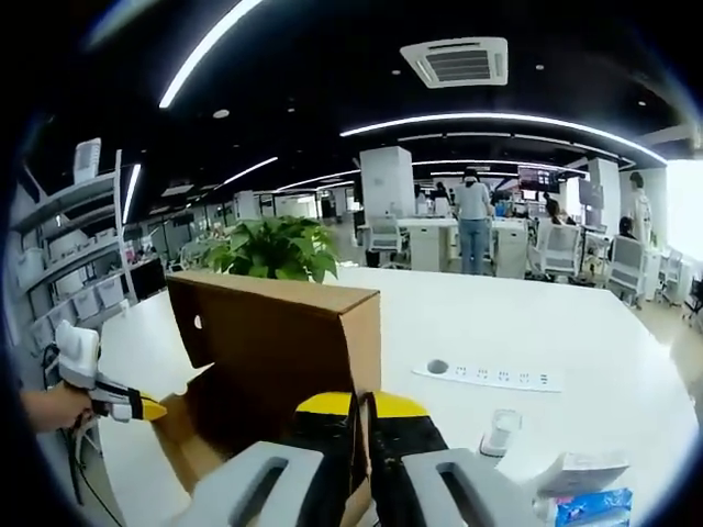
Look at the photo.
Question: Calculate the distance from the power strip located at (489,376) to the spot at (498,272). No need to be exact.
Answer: 276 cm

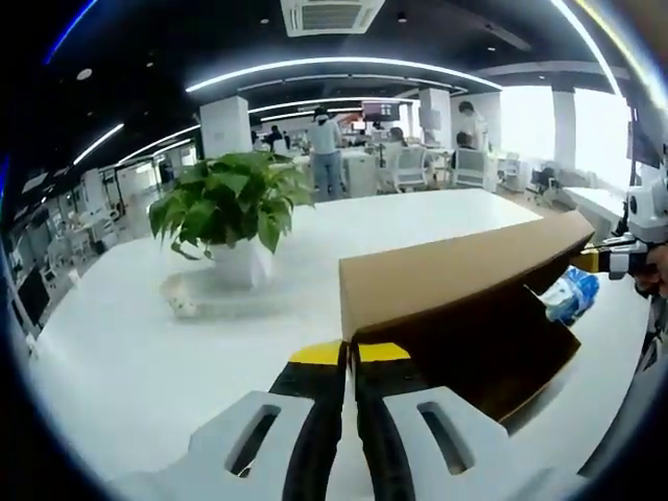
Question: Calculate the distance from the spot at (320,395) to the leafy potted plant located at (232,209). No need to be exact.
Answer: 38 cm

